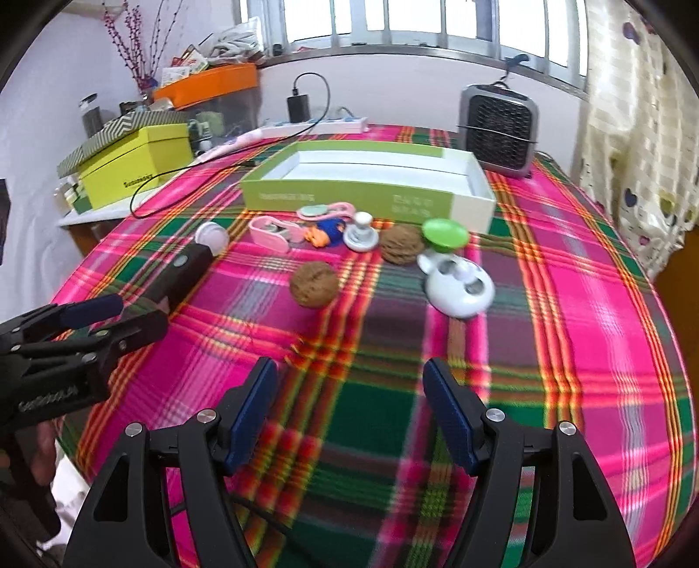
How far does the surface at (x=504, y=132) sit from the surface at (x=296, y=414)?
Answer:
0.398 m.
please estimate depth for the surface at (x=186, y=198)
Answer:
0.326 m.
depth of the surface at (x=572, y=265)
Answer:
0.185 m.
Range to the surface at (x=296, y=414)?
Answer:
0.121 m.
